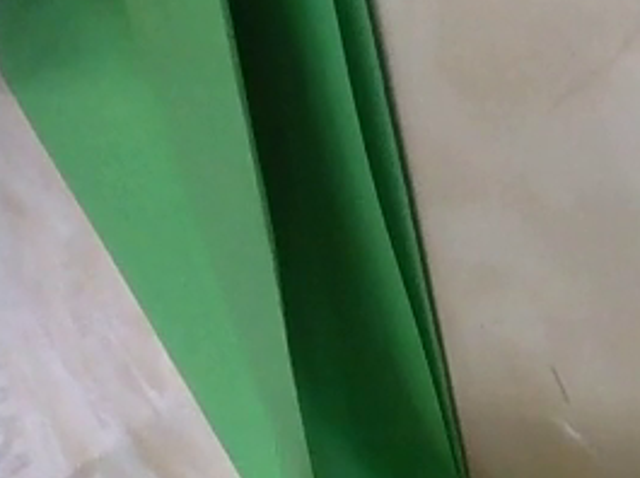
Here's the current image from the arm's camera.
[request] Give the depth of the folded layers near (225,97) relative to the camera.
[A] 0.20 m
[B] 0.09 m
[reply] B
[request] If you measured straight from the folded layers near (225,97) to pixel (68,428) with a ruler, what would you get?
[A] 0.24 m
[B] 0.13 m
[reply] B
[request] Estimate depth: pixel (329,182).
[A] 0.26 m
[B] 0.09 m
[C] 0.44 m
[D] 0.15 m
[reply] B
[request] How much is the distance from pixel (126,76) to pixel (37,61)?
[A] 0.07 m
[B] 0.03 m
[reply] B
